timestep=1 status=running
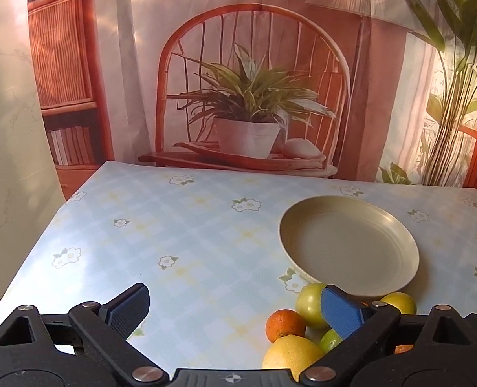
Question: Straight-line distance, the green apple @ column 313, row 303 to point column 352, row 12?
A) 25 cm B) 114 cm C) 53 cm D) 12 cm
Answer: C)

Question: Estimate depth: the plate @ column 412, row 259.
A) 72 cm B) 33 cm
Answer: B)

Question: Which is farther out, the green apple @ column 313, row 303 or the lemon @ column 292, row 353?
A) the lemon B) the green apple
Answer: B)

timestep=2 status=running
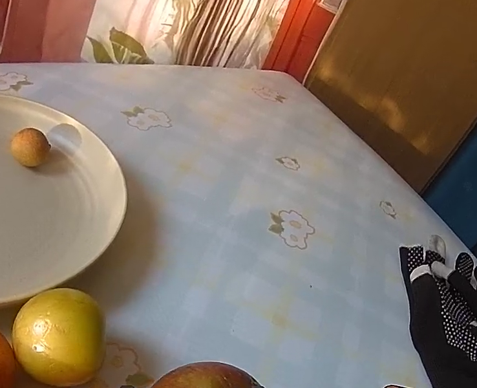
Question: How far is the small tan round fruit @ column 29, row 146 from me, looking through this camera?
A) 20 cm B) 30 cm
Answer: B)

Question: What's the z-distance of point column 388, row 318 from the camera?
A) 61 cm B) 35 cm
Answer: B)

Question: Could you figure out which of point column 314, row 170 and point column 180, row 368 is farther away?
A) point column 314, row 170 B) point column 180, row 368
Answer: A)

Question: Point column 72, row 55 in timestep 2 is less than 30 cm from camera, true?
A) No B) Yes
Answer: A)

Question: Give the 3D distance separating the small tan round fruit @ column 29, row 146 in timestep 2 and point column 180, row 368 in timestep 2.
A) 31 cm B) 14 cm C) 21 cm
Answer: C)

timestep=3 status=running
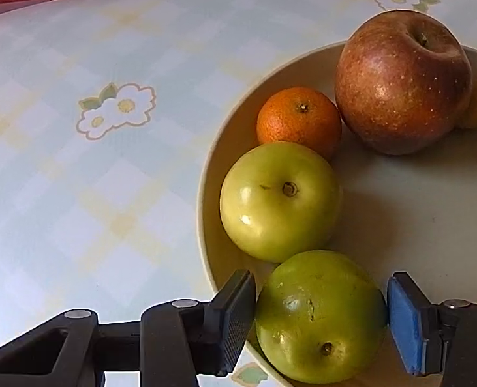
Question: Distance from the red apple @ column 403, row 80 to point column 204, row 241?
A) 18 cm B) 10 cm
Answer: B)

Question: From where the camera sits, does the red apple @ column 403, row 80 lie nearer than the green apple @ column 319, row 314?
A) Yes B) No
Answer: B)

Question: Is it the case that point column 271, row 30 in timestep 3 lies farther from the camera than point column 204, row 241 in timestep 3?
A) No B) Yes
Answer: B)

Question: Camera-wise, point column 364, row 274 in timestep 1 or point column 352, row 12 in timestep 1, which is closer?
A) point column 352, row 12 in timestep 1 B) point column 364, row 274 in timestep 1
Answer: B)

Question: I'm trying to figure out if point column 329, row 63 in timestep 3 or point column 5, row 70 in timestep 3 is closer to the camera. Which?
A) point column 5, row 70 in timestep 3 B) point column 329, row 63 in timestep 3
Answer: B)

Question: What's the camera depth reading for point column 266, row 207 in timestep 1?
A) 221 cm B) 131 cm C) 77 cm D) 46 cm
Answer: D)

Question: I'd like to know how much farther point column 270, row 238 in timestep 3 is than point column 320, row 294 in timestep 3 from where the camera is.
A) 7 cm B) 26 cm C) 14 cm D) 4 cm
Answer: D)

